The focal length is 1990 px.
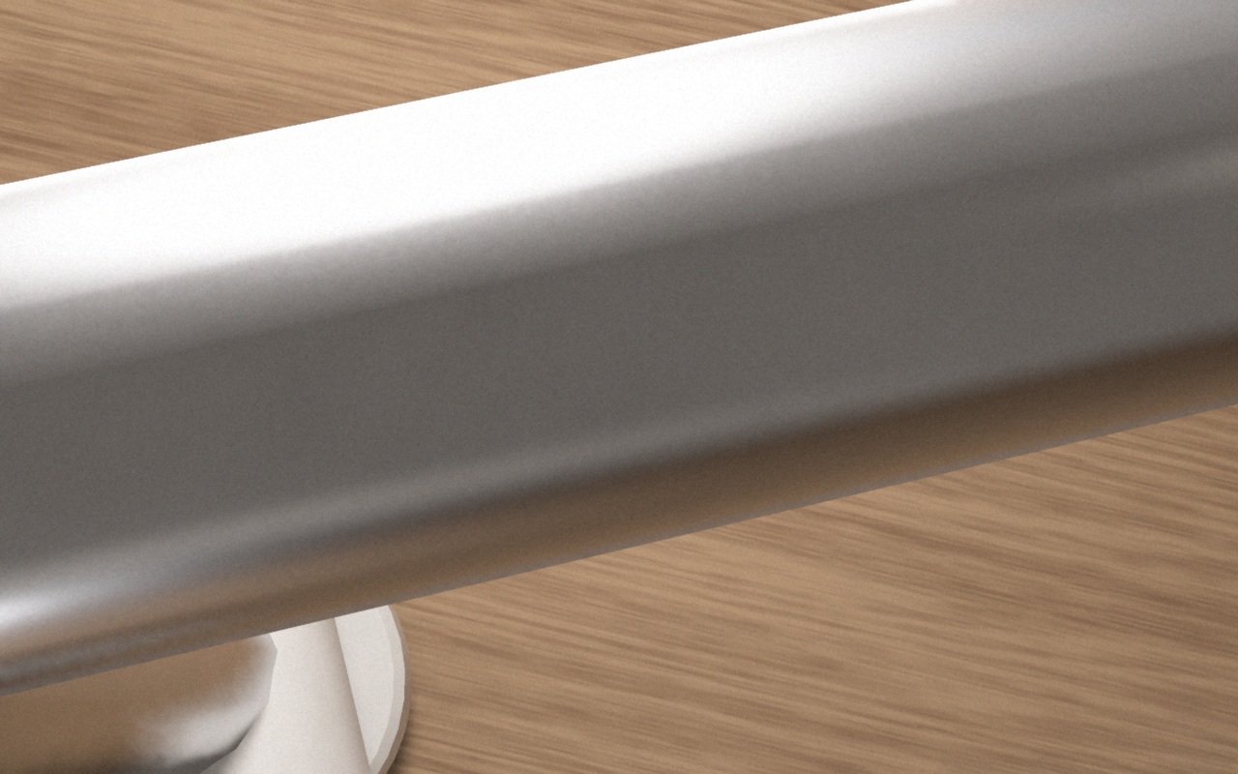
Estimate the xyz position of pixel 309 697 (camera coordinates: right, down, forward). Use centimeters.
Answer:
(-10.8, 10.8, 69.0)

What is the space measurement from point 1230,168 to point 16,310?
18.2 centimetres

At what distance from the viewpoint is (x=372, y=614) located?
787 millimetres

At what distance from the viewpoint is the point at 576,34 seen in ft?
2.86

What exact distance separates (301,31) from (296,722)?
333 millimetres

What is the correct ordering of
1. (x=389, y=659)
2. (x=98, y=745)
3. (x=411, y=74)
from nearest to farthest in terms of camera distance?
1. (x=98, y=745)
2. (x=389, y=659)
3. (x=411, y=74)

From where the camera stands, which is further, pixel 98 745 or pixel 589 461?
pixel 98 745

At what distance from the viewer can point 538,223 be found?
292 millimetres

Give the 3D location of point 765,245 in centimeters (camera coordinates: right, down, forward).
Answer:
(2.2, -2.1, 29.4)

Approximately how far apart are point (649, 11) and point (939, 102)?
1.924 ft

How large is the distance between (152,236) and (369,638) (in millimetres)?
510

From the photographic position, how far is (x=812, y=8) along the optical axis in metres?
0.88

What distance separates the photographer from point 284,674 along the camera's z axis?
26.97 inches

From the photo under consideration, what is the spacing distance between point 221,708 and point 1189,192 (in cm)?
41.7

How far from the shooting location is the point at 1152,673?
2.681 feet

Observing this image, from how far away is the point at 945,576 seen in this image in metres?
0.82

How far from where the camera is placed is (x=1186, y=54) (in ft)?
1.01

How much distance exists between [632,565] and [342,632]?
124 mm

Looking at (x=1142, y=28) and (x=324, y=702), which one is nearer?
(x=1142, y=28)

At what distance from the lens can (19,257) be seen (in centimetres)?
28.9

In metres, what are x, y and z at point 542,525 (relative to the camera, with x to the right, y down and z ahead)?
(-0.012, 0.021, 0.303)

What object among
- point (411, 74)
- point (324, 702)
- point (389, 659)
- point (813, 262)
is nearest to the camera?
point (813, 262)

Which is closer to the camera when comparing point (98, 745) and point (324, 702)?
point (98, 745)
